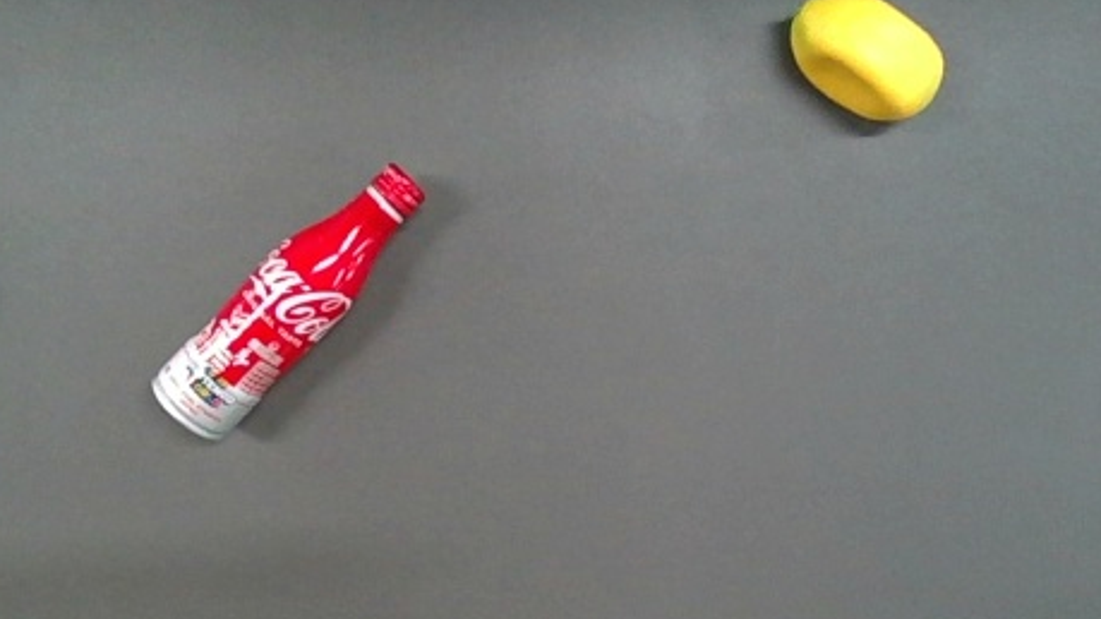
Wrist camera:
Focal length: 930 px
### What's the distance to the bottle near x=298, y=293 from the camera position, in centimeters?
50.2 cm

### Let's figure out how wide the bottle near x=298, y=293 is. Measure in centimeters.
5.2 cm

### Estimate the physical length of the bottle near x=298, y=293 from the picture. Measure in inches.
7.5 in

